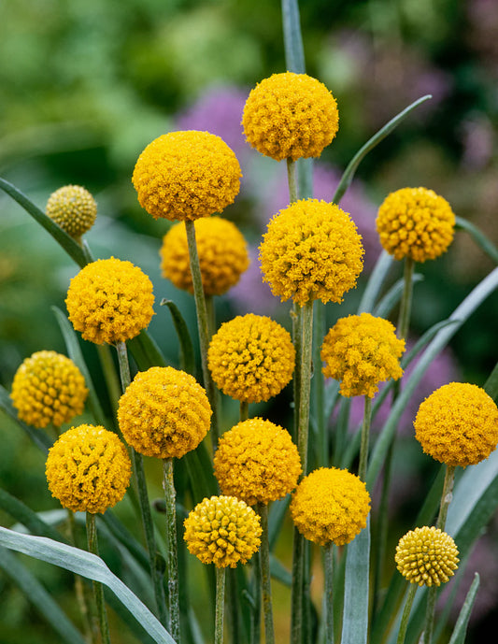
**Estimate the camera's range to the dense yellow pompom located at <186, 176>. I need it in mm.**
305 mm

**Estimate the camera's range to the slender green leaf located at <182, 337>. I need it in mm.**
348 mm

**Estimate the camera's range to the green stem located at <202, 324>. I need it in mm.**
324 mm

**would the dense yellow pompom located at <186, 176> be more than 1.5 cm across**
Yes

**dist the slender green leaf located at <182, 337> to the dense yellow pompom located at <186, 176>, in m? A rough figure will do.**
0.06 m

